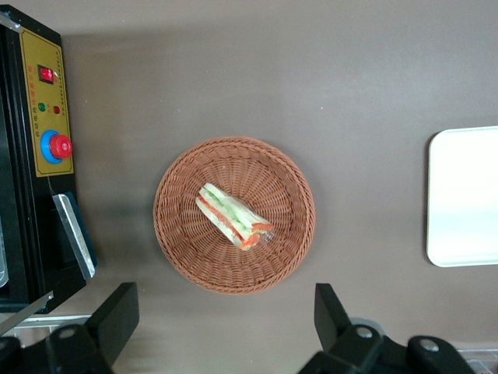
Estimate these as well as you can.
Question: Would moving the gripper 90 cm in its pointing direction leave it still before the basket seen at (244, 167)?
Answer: No

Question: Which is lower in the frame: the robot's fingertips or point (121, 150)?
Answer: The robot's fingertips

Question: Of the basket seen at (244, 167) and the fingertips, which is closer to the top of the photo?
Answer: The basket seen at (244, 167)

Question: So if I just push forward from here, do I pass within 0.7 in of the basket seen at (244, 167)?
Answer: No

